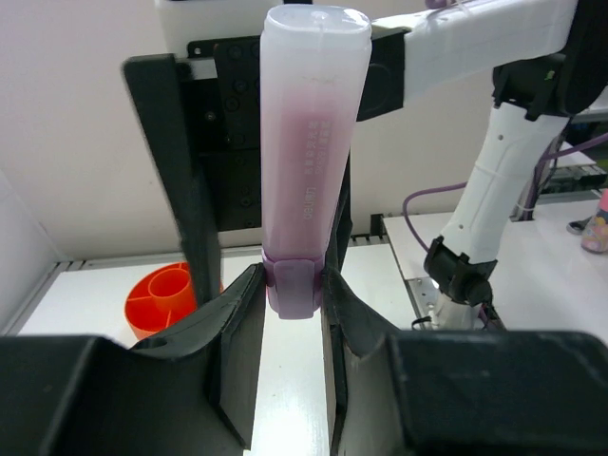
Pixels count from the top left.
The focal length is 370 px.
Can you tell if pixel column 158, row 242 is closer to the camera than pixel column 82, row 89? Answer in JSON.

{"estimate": false}

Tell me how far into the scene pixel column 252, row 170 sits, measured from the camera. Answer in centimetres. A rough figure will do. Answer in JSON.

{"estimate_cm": 20}

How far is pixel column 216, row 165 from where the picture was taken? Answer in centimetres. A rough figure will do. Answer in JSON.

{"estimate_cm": 19}

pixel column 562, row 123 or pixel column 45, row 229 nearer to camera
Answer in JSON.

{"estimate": "pixel column 562, row 123"}

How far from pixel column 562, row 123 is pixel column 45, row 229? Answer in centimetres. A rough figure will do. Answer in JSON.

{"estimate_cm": 94}

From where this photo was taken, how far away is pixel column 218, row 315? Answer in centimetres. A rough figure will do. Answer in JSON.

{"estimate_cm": 9}

